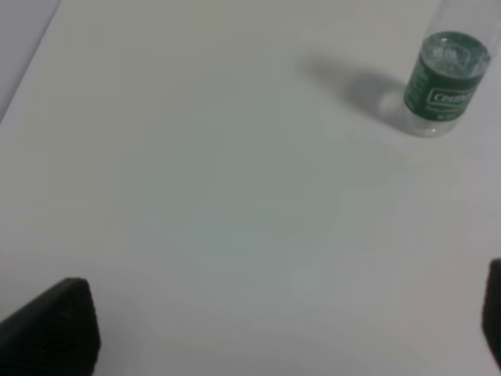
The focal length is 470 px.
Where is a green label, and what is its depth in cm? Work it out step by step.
Pixel: (452, 62)
Edges: (431, 120), (463, 33)
Size in the image = √((463 - 431)² + (120 - 33)²) = 93 px
Real size ≈ 7.6 cm
Depth = focal length × real size / size in the image = 470 × 7.6 / 93 = 38.4 cm
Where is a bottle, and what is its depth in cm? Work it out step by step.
Pixel: (459, 45)
Edges: (419, 53), (482, 76)
Size in the image = √((482 - 419)² + (76 - 53)²) = 67 px
Real size ≈ 4.9 cm
Depth = focal length × real size / size in the image = 470 × 4.9 / 67 = 34.4 cm
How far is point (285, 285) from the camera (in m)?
0.330
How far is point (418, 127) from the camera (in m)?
0.416
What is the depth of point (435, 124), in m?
0.406
